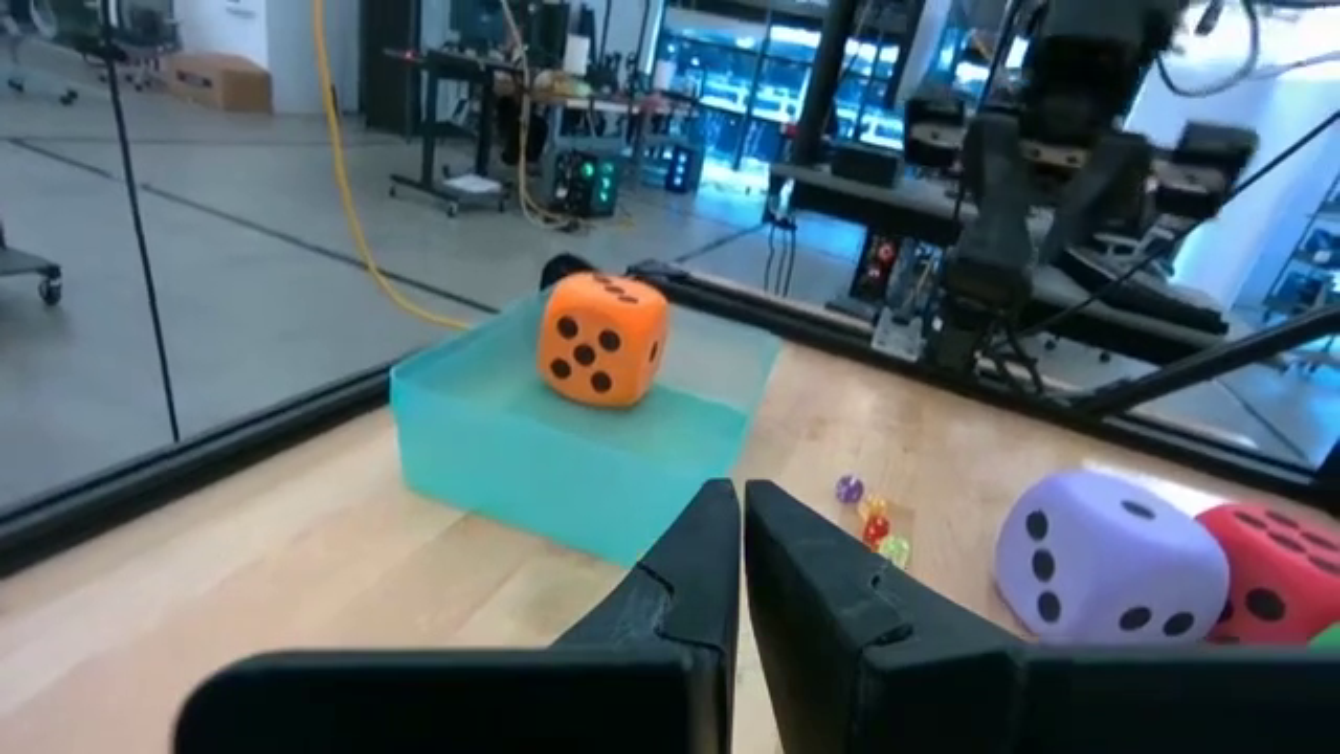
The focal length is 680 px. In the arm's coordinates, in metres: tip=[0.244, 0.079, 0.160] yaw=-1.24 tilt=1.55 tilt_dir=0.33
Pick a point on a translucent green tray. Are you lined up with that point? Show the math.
Translucent green tray: pixel (524, 453)
Where the gripper would land if lowered vertically: below the picture
Offset right in the picture ≈ -0.066 m
Offset up in the picture ≈ 0.211 m
Picture right, in the arm's axes = (cos(yaw), sin(yaw)) = (cos(-1.24), sin(-1.24)) = (0.325, -0.946)
Picture up, in the arm's axes = (-sin(yaw), cos(yaw)) = (0.946, 0.325)
Move = offset right × picture right + offset up × picture up = -0.066 × (0.325, -0.946) + 0.211 × (0.946, 0.325) = (0.178, 0.131) m
Target = tip + move = (0.244, 0.079) + (0.178, 0.131) = (0.422, 0.210) m
Length of the move = √(0.178² + 0.131²) = 0.221 m
Lined up (within 0.02 m)? 0.221 ≥ 0.02, so no
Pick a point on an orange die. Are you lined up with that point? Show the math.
Orange die: pixel (604, 342)
Where the gripper would land if lowered vertically: below the picture
Offset right in the picture ≈ -0.043 m
Offset up in the picture ≈ 0.366 m
Picture right, in the arm's axes = (cos(yaw), sin(yaw)) = (cos(-1.24), sin(-1.24)) = (0.325, -0.946)
Picture up, in the arm's axes = (-sin(yaw), cos(yaw)) = (0.946, 0.325)
Move = offset right × picture right + offset up × picture up = -0.043 × (0.325, -0.946) + 0.366 × (0.946, 0.325) = (0.332, 0.160) m
Target = tip + move = (0.244, 0.079) + (0.332, 0.160) = (0.576, 0.239) m
Length of the move = √(0.332² + 0.160²) = 0.369 m
Lined up (within 0.02 m)? 0.369 ≥ 0.02, so no
